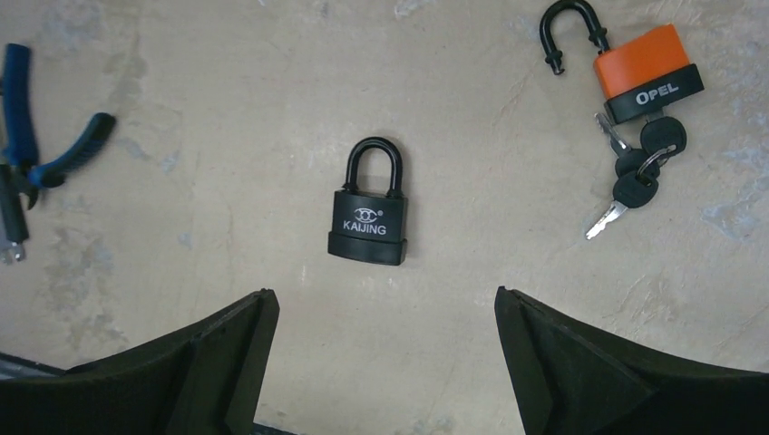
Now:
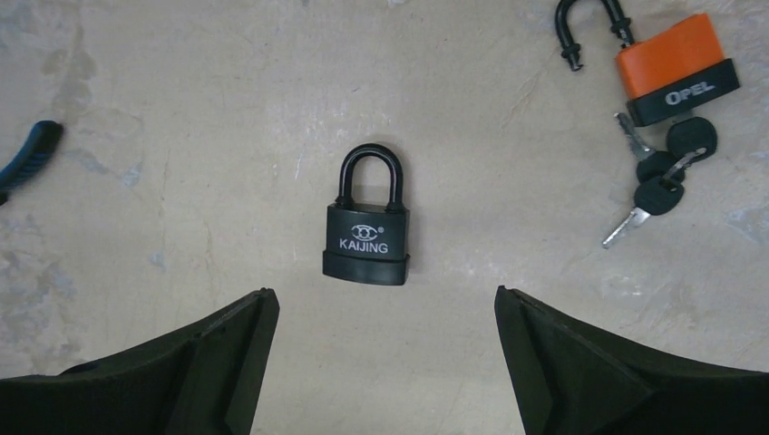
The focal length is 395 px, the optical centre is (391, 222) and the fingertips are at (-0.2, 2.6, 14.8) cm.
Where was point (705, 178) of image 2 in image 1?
[679, 175]
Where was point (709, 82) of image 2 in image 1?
[674, 83]
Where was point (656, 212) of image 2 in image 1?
[633, 205]
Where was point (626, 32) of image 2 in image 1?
[602, 40]
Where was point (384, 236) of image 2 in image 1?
[383, 219]
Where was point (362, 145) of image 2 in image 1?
[367, 138]
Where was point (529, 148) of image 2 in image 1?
[517, 144]
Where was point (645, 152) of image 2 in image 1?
[622, 150]
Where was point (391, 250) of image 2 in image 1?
[389, 232]
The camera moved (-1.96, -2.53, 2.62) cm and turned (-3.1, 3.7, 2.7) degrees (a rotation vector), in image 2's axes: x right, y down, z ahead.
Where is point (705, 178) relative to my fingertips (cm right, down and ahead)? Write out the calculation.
Match in image 1: (679, 175)
Lens distortion: small
Corrected for the turn = (679, 175) rotated by (3.1, -3.7, -2.7) degrees = (641, 143)
Shift in x = 641 − 705 = -64 px
Pixels from centre = 641 − 391 = 250 px
Depth = (focal length × move right − pixels from centre × move ahead) / shift = (395 × (-1.96) − 250 × 2.62) / (-64) = (-774.2 − 655) / (-64) = -1429.2 / (-64) = 22.3 cm
Right of the camera ≈ 18.0 cm
Down from the camera ≈ -2.5 cm
From the fingertips = (right, down, depth) − fingertips = (18.0, -2.5, 22.3) − (-0.2, 2.6, 14.8) = (18.2, -5.1, 7.5) cm
Is that point where the fingertips would close? no
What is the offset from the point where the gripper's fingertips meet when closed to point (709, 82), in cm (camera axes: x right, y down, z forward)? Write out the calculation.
Match in image 1: (674, 83)
Lens distortion: small
Corrected for the turn = (674, 83) rotated by (3.1, -3.7, -2.7) degrees = (635, 53)
Shift in x = 635 − 709 = -74 px
Pixels from centre = 635 − 391 = 244 px
Depth = (focal length × move right − pixels from centre × move ahead) / shift = (395 × (-1.96) − 244 × 2.62) / (-74) = (-774.2 − 639.28) / (-74) = -1413.48 / (-74) = 19.1 cm
Right of the camera ≈ 15.6 cm
Down from the camera ≈ -6.9 cm
From the fingertips = (right, down, depth) − fingertips = (15.6, -6.9, 19.1) − (-0.2, 2.6, 14.8) = (15.8, -9.5, 4.3) cm
Is that point where the fingertips would close? no
